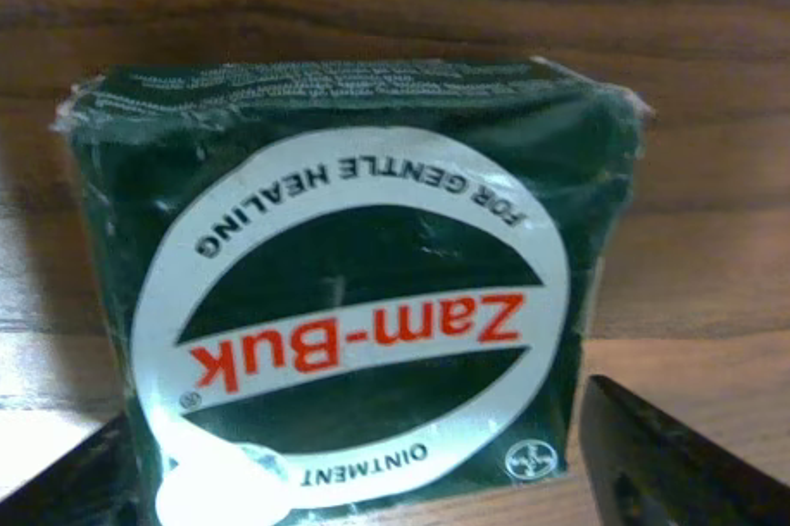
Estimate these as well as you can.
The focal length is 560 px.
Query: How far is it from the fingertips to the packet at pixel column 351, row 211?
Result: 4.7 centimeters
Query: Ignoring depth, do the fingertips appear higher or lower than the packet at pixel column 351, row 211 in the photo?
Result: lower
